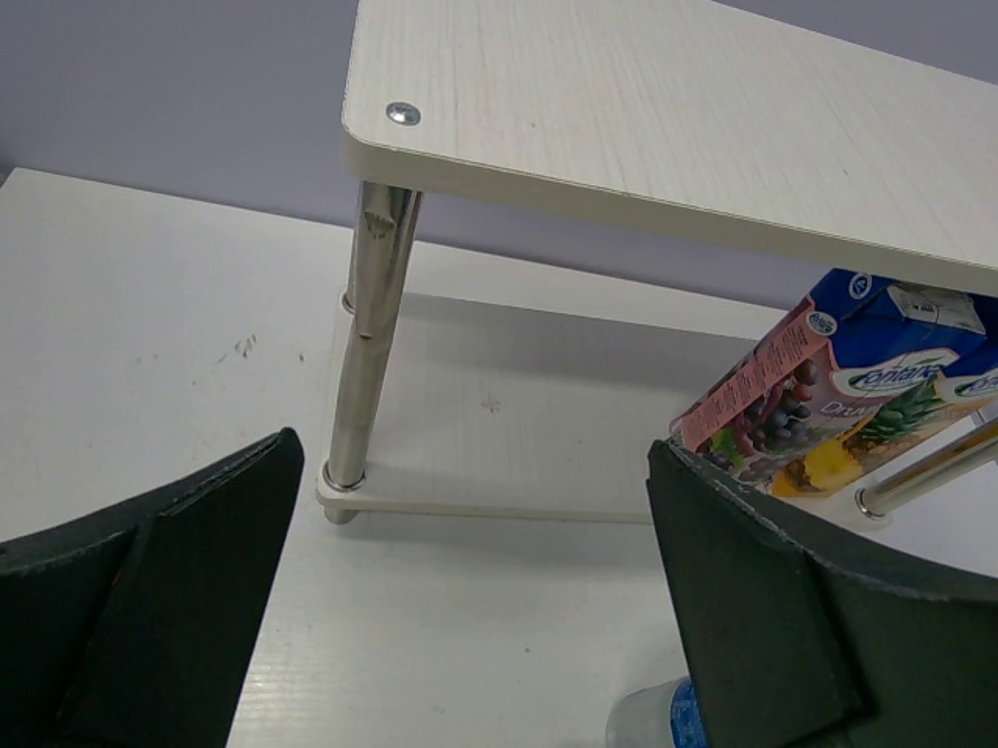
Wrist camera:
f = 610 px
Q: How far off is the bottle from the hand's fingertips?
A: Approximately 331mm.
Q: Lateral shift needed to align the end effector with the metal leg @ (x=390, y=209)?
A: Left: 36mm.
Q: How far ahead of your fingertips is the metal leg @ (x=390, y=209), counting only the way the gripper faces?
A: Approximately 116mm.
